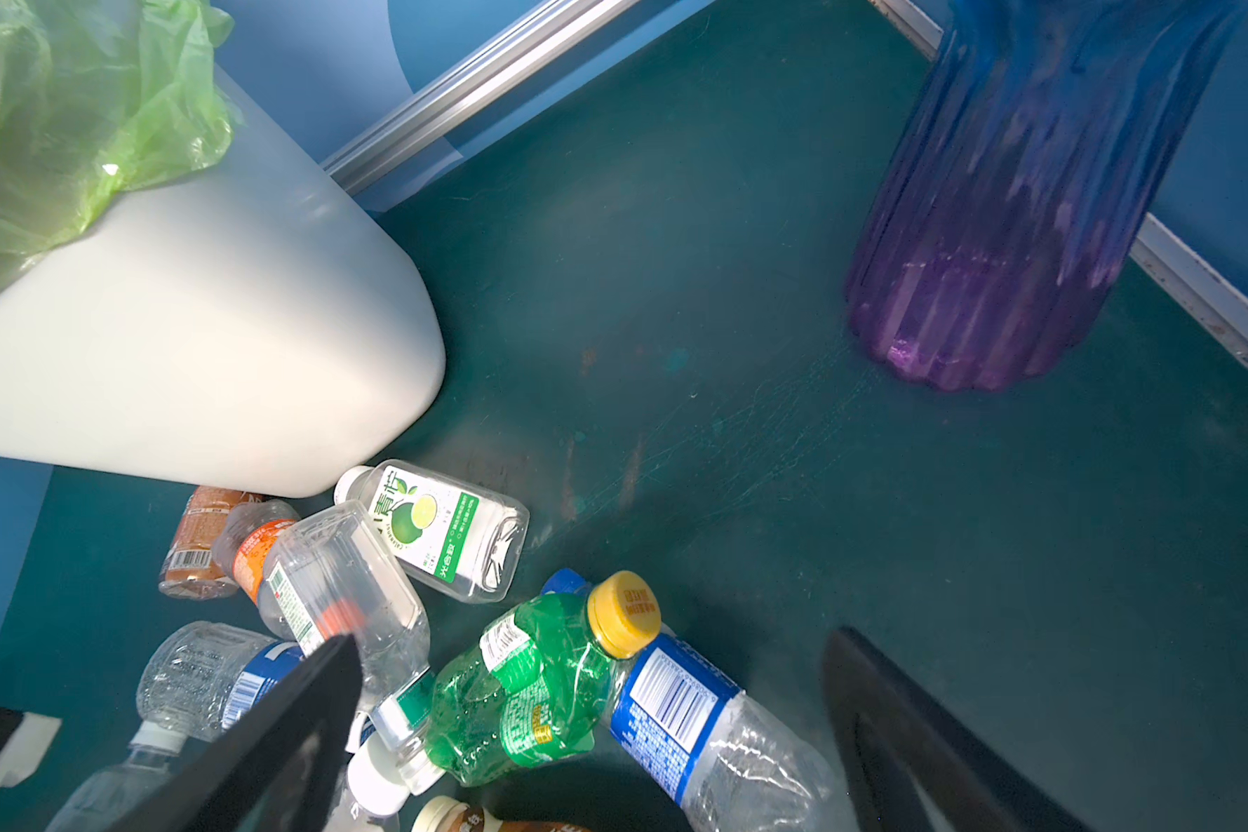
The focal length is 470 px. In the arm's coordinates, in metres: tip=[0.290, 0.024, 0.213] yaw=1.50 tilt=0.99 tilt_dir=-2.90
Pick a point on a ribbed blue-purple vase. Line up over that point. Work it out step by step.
Ribbed blue-purple vase: pixel (1063, 85)
Going straight down, the gripper lands at: (728, 641)
Error right in the picture ≈ 0.132 m
Error up in the picture ≈ 0.128 m
Picture right, in the arm's axes = (cos(yaw), sin(yaw)) = (cos(1.50), sin(1.50)) = (0.071, 0.997)
Picture up, in the arm's axes = (-sin(yaw), cos(yaw)) = (-0.997, 0.071)
Move = error right × picture right + error up × picture up = 0.132 × (0.071, 0.997) + 0.128 × (-0.997, 0.071) = (-0.118, 0.141) m
Goal = tip + move = (0.290, 0.024) + (-0.118, 0.141) = (0.172, 0.165) m
Length of the move = √((-0.118)² + 0.141²) = 0.184 m
Lined up to begin with (within 0.02 m)? 0.184 ≥ 0.02, so no
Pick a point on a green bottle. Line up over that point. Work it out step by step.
Green bottle: pixel (525, 691)
Going straight down, the gripper lands at: (728, 641)
Error right in the picture ≈ -0.092 m
Error up in the picture ≈ -0.020 m
Picture right, in the arm's axes = (cos(yaw), sin(yaw)) = (cos(1.50), sin(1.50)) = (0.071, 0.997)
Picture up, in the arm's axes = (-sin(yaw), cos(yaw)) = (-0.997, 0.071)
Move = error right × picture right + error up × picture up = -0.092 × (0.071, 0.997) + (-0.020) × (-0.997, 0.071) = (0.013, -0.093) m
Goal = tip + move = (0.290, 0.024) + (0.013, -0.093) = (0.303, -0.069) m
Length of the move = √(0.013² + (-0.093)²) = 0.094 m
Lined up to begin with (within 0.02 m)? 0.094 ≥ 0.02, so no
